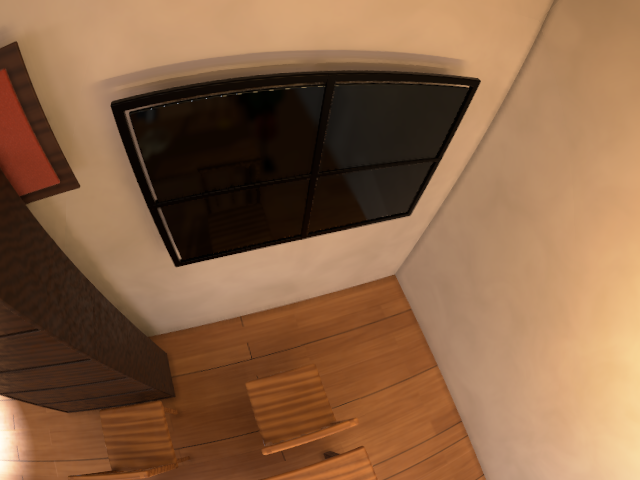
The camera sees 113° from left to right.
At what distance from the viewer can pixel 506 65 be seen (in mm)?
1116

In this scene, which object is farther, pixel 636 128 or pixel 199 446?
pixel 199 446

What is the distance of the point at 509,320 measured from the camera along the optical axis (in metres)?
1.574

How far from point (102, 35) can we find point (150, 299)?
1.516 m

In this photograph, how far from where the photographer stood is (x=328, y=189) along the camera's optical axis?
124.1cm

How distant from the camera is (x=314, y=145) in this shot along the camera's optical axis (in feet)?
3.348

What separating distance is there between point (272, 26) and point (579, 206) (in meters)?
1.342

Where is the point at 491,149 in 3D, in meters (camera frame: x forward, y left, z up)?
(1.479, -0.891, 0.470)

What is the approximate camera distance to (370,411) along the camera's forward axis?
2104 millimetres

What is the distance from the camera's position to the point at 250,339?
2295mm

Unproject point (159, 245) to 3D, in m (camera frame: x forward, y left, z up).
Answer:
(1.368, 0.738, -0.025)

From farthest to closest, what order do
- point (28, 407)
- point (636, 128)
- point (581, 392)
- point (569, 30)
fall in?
point (28, 407), point (581, 392), point (569, 30), point (636, 128)

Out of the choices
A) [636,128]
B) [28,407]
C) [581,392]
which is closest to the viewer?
[636,128]

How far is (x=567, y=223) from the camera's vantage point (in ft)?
3.724

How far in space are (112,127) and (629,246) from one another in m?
1.876

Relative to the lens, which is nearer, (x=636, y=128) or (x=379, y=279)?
(x=636, y=128)

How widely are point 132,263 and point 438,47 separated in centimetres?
162.1

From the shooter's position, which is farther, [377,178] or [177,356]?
[177,356]

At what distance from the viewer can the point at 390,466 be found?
1.880 m

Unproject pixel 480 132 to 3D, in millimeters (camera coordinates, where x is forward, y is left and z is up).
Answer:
(1473, -830, 556)

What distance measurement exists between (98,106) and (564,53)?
1.702 metres

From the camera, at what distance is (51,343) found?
784mm

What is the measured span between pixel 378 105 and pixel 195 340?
2.054 meters
